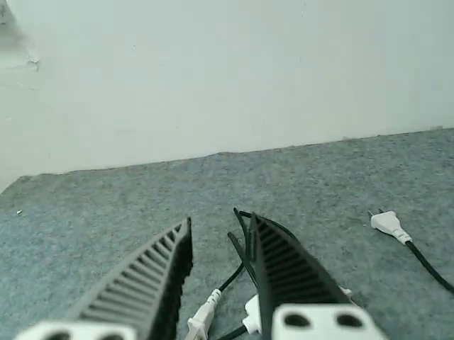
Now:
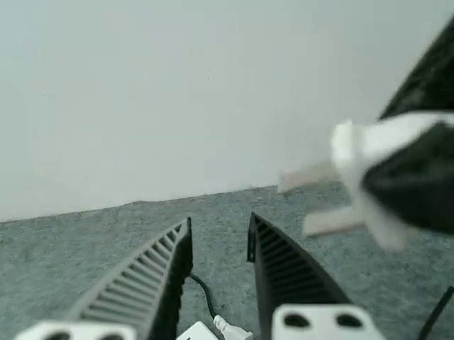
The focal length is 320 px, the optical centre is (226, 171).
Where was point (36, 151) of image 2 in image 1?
[128, 101]
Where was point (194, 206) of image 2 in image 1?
[280, 157]
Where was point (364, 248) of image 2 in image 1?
out of view
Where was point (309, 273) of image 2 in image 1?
on the gripper
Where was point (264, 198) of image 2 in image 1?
[362, 150]
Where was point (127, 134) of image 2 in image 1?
[212, 81]
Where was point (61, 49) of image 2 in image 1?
out of view
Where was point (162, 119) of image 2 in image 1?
[248, 63]
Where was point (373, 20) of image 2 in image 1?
out of view
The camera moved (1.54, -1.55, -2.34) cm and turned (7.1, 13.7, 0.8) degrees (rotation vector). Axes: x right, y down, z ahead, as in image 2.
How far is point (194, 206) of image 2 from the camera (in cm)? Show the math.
Same point in image 1: (280, 157)
Lens distortion: small
Without the rotation = (280, 157) rotated by (-7.1, -13.7, -0.8) degrees = (203, 197)
Shift in x = 203 - 194 = 9 px, too small to triangulate
Estimated depth ≈ 47.9 cm
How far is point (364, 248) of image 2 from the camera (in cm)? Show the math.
Same point in image 1: out of view, so can't triangulate
Estimated depth ≈ 35.5 cm
